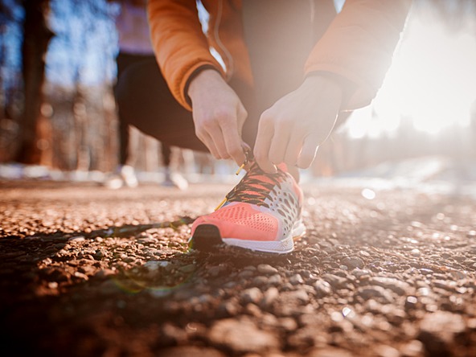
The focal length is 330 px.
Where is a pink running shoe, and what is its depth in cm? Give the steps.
Position in the image: (255, 215)
Endpoints: (190, 240), (301, 196)
Size in the image = √((301 - 190)² + (240 - 196)²) = 119 px
True size ≈ 16.0 cm
Distance from the camera = focal length · true size / size in the image = 330 · 16.0 / 119 = 44.4 cm
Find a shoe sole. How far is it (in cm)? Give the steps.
Position in the image: (215, 240)
Endpoints: (190, 240), (303, 235)
Size in the image = √((303 - 190)² + (240 - 235)²) = 113 px
True size ≈ 14.0 cm
Distance from the camera = focal length · true size / size in the image = 330 · 14.0 / 113 = 40.9 cm
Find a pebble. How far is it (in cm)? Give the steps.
Position in the image: (242, 336)
Endpoints: (210, 330), (279, 343)
Size in the image = √((279 - 210)² + (343 - 330)²) = 70 px
True size ≈ 5.4 cm
Distance from the camera = focal length · true size / size in the image = 330 · 5.4 / 70 = 25.5 cm
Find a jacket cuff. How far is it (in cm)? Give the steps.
Position in the image: (193, 77)
Endpoints: (183, 97), (207, 64)
Size in the image = √((207 - 183)² + (97 - 64)²) = 41 px
True size ≈ 6.1 cm
Distance from the camera = focal length · true size / size in the image = 330 · 6.1 / 41 = 49.1 cm
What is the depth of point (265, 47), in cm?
68.8
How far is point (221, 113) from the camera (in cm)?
42.6
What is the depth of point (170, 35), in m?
0.536
